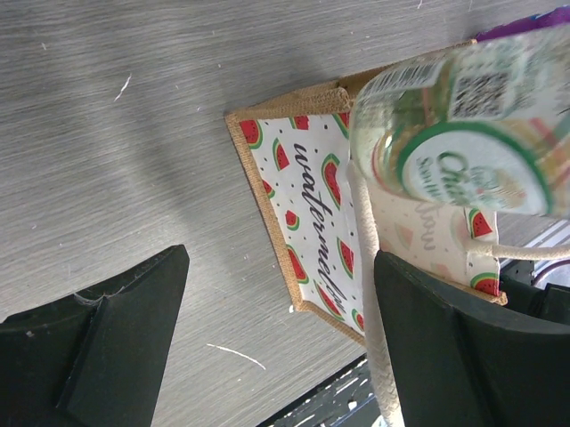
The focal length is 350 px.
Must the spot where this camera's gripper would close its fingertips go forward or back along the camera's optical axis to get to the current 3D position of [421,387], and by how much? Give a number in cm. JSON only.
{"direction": "back", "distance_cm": 5.2}

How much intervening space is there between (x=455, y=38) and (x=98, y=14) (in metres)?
0.403

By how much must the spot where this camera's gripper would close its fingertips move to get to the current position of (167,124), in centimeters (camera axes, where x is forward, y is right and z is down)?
(14.5, -9.7, -9.4)

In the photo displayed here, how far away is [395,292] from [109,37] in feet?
0.911

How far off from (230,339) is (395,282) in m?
0.275

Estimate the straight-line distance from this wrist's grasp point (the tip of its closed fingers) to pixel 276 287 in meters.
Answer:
0.230

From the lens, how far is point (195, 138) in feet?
1.007

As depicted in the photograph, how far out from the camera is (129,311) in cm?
9.5

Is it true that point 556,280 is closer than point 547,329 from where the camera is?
No

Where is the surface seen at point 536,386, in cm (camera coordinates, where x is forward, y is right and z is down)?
(5.7, 4.2, 2.9)

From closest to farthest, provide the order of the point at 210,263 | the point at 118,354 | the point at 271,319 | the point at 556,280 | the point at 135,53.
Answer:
the point at 118,354 < the point at 135,53 < the point at 210,263 < the point at 271,319 < the point at 556,280

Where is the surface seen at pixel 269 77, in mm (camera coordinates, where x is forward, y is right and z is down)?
(329, -15, -130)

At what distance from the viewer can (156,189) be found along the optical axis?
29.9 centimetres

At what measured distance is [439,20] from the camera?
1.370 feet

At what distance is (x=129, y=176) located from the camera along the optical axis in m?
0.287

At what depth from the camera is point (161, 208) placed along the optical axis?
0.996 ft

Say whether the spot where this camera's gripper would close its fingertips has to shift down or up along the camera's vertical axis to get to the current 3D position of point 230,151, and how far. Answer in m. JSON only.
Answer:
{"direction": "up", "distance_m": 0.076}

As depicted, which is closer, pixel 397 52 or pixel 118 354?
pixel 118 354

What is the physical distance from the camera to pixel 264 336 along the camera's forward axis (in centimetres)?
37.5

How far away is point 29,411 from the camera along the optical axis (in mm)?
62

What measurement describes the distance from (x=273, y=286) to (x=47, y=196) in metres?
0.219

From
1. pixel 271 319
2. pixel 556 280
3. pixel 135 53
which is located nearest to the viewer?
pixel 135 53

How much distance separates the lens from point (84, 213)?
0.905ft

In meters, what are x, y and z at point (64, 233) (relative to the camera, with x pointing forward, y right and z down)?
(0.272, -0.173, 0.014)

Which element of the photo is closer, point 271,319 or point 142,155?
point 142,155

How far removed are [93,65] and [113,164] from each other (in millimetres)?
75
